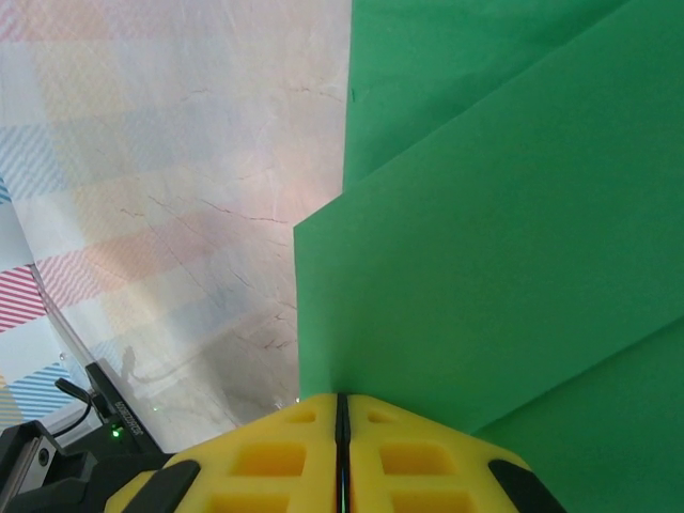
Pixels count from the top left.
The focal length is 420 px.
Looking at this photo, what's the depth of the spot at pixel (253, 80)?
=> 9.8 centimetres
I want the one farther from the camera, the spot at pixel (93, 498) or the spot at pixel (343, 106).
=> the spot at pixel (93, 498)
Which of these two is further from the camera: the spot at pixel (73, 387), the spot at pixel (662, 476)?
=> the spot at pixel (73, 387)
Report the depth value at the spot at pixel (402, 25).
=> 6.6 centimetres
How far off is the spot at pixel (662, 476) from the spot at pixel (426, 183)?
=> 5.7 centimetres
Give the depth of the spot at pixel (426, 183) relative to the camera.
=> 7.0 centimetres
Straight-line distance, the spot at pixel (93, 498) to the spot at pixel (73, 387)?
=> 34.2 centimetres
